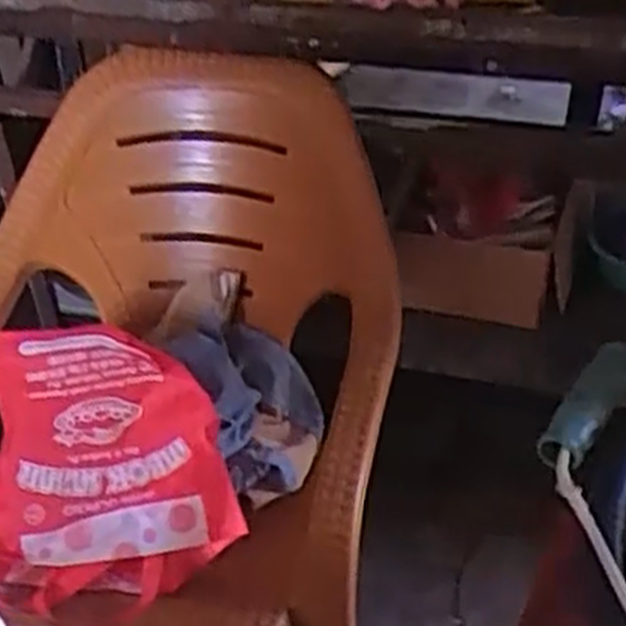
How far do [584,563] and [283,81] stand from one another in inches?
31.91

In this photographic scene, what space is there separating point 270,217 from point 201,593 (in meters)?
0.497

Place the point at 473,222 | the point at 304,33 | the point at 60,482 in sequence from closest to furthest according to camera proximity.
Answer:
the point at 60,482, the point at 304,33, the point at 473,222

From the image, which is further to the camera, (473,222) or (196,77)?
(473,222)

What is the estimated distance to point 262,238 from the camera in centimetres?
133.3

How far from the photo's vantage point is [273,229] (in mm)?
1327

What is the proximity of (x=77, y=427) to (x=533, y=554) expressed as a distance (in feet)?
2.501

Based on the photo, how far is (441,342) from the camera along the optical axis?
1.522 metres

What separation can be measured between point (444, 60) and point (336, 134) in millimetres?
160

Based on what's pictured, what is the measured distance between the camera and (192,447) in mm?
1098

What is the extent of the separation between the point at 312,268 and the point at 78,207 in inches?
13.16

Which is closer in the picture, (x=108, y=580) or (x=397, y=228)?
(x=108, y=580)

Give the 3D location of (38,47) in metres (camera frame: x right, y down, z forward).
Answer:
(-0.368, -0.355, 1.346)

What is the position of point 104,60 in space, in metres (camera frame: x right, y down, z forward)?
(-0.272, -0.327, 1.309)

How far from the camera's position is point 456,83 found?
243.3 cm

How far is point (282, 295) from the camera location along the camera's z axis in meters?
1.354

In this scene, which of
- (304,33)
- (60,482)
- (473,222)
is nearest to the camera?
(60,482)

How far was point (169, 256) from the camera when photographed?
136.3cm

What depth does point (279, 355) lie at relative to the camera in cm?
131.8

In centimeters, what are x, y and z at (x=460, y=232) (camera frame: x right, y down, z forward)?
(20.4, -11.0, 141.4)

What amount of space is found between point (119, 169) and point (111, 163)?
0.013 metres

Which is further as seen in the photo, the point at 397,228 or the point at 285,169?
the point at 397,228

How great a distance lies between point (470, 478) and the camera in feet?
5.072
